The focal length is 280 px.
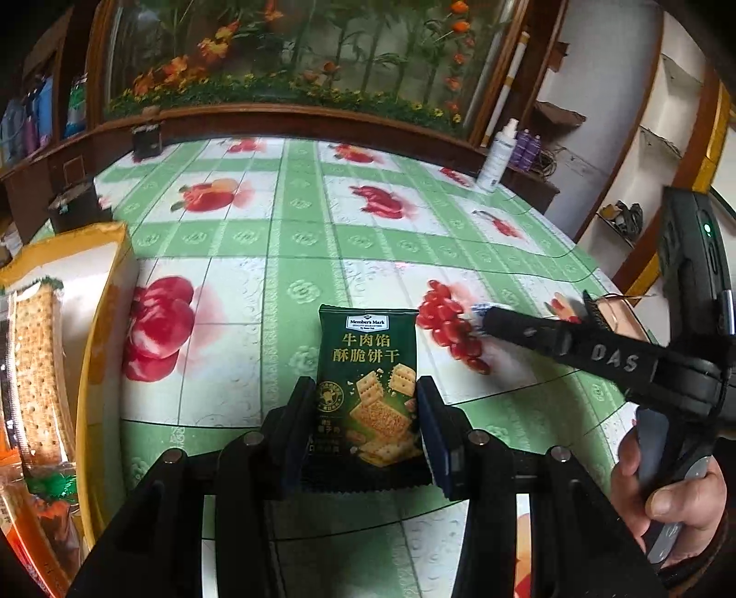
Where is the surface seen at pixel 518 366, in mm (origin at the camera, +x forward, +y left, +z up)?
(199, -121, -46)

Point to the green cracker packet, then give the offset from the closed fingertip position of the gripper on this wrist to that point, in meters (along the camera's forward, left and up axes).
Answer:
(368, 391), offset (-0.016, -0.001, 0.001)

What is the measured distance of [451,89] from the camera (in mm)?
1007

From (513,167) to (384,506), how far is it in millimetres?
1520

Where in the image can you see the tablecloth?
(299, 230)

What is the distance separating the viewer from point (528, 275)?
0.307 metres

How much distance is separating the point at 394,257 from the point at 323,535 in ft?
0.730

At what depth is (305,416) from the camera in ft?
0.307

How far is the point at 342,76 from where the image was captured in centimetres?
88.2

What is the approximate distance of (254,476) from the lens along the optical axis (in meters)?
0.061

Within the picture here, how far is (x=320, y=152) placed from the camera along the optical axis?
427 millimetres

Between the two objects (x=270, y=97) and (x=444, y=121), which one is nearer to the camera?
(x=270, y=97)

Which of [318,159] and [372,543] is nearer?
[372,543]

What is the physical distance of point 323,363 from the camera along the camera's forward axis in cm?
12.2

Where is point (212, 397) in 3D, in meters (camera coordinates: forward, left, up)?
(0.130, 0.082, -0.047)

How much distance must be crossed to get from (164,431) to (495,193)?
65.8 centimetres

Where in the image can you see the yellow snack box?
(98, 322)

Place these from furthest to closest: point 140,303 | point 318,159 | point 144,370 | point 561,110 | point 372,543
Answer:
point 561,110
point 318,159
point 140,303
point 144,370
point 372,543

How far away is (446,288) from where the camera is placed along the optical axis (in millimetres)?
243

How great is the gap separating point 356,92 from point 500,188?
0.831 meters
